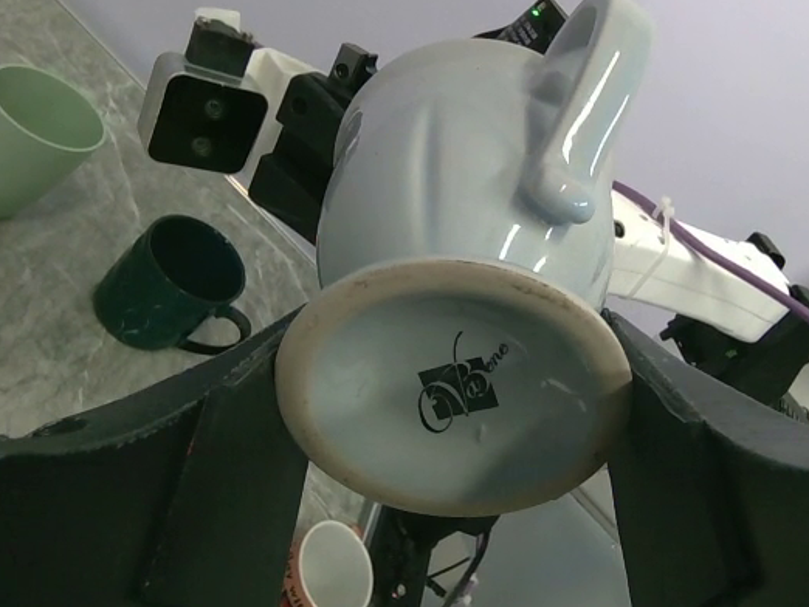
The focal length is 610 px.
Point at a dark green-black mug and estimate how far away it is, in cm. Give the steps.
Location: (158, 310)
Opposite edges: (172, 216), (172, 346)
Apparent size = 346 - 216 = 130 px
True size ≈ 10.9 cm
Distance from the camera = focal length * true size / apparent size = 610 * 10.9 / 130 = 51.1 cm
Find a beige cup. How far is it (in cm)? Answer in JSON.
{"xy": [327, 569], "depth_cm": 44.5}
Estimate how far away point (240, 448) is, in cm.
9.3
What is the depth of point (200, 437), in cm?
8.1
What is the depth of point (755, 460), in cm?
6.2
